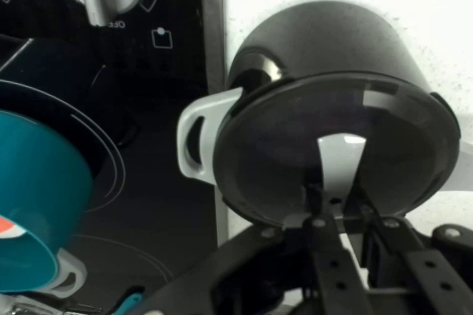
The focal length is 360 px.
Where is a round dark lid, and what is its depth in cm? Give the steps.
Pixel: (370, 106)
Edge pixels: (214, 159), (458, 134)
Apparent span = √((458 - 214)² + (159 - 134)²) = 245 px
True span ≈ 10.4 cm
Distance from the camera = focal length · true span / apparent span = 360 · 10.4 / 245 = 15.3 cm
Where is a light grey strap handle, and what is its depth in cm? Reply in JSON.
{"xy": [209, 107], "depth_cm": 15.8}
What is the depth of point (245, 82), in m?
0.16
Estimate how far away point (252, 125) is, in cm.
14.7
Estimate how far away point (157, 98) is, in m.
0.24
